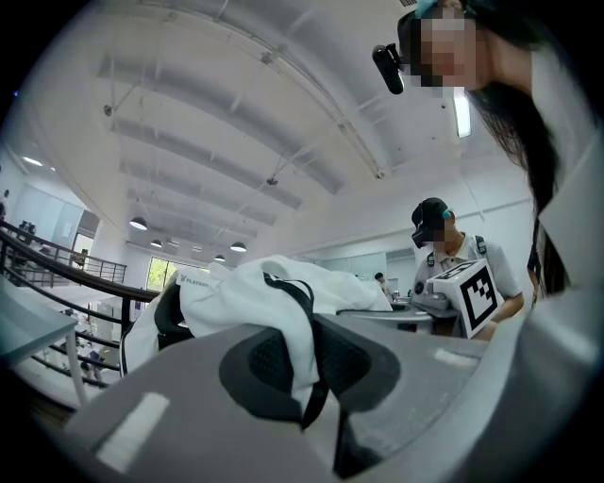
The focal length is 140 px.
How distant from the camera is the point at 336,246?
323.3cm

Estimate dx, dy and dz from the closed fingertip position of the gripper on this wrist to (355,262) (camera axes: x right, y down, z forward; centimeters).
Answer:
(162.6, 61.2, 420.4)

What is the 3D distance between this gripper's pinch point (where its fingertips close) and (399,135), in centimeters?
298.6

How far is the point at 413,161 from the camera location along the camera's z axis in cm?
219.4

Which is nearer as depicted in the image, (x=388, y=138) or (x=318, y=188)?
(x=388, y=138)

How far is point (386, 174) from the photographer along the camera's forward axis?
250.8cm

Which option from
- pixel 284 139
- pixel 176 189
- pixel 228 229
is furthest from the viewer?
pixel 228 229

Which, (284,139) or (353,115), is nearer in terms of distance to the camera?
(353,115)

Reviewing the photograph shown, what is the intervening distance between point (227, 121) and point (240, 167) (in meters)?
1.232

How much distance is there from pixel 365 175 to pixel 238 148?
9.011 feet

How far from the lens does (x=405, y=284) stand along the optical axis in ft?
11.763

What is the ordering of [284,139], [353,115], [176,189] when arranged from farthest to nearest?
1. [176,189]
2. [284,139]
3. [353,115]

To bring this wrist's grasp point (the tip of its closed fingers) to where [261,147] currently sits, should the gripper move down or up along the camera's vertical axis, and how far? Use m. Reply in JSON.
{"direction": "up", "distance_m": 1.865}

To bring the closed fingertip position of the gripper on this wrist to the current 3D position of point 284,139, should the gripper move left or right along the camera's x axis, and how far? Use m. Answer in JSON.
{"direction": "left", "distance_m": 0.347}

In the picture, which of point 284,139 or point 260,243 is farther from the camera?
point 260,243

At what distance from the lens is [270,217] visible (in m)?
4.643

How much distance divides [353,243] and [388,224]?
829mm

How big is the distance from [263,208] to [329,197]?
2.038 meters

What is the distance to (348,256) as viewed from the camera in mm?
4499

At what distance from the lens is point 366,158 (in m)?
2.229

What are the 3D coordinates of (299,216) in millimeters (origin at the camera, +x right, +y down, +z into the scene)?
(-110, -723, 4027)

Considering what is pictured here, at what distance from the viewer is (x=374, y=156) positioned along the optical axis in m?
2.189

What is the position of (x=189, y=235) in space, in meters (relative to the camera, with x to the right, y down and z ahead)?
(-4.576, -0.254, 4.815)

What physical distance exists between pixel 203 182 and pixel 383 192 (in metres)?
4.369

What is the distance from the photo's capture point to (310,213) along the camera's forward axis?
376.9 cm

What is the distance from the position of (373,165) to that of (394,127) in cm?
78.1

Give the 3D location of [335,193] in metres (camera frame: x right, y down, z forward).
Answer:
(0.788, -1.181, 3.360)
